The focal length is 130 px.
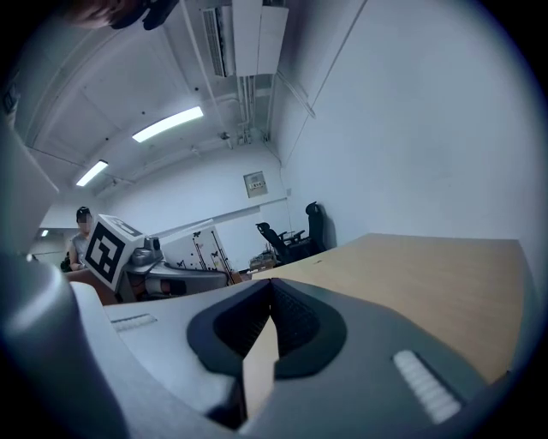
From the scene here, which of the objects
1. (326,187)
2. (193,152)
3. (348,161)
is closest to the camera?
(348,161)

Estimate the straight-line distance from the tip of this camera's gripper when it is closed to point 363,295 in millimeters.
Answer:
433

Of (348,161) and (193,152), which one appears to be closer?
(348,161)

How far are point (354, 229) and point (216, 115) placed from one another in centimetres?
281.0

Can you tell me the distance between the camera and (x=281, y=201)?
286.3cm

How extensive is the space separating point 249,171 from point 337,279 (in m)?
2.769

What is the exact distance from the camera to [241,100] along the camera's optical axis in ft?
5.403

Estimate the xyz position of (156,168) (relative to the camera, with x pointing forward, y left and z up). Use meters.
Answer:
(2.509, 2.904, 1.216)

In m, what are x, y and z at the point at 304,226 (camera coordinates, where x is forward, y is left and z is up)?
(2.382, -0.606, -0.184)

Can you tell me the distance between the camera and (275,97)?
5.608ft

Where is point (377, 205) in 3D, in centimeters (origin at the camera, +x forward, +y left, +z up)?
(78.5, -75.7, 8.3)

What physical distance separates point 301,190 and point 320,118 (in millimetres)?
1166

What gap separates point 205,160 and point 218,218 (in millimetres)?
1401

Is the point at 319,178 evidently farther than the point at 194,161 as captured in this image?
No

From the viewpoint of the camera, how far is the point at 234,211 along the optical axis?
2.780m

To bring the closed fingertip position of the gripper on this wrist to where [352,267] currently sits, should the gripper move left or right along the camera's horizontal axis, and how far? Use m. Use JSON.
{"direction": "right", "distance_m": 0.388}

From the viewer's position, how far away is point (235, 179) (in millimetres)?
2788

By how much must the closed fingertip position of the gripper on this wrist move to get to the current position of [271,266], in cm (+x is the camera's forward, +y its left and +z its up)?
(232.5, 1.3, -90.5)

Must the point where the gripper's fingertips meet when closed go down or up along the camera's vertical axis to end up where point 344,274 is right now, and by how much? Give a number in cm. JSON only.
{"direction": "down", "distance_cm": 20.2}

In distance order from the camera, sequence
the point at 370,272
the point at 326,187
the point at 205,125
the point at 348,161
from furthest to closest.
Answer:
the point at 205,125, the point at 326,187, the point at 348,161, the point at 370,272

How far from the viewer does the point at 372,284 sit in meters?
0.366

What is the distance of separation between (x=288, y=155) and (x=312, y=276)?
214.4 cm

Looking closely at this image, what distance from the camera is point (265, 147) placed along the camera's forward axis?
9.348 ft

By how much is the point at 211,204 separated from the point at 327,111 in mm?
2667

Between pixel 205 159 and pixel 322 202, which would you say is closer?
pixel 322 202

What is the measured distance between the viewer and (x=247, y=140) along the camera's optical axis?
2.699 meters

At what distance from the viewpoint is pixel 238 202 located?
279.2 centimetres
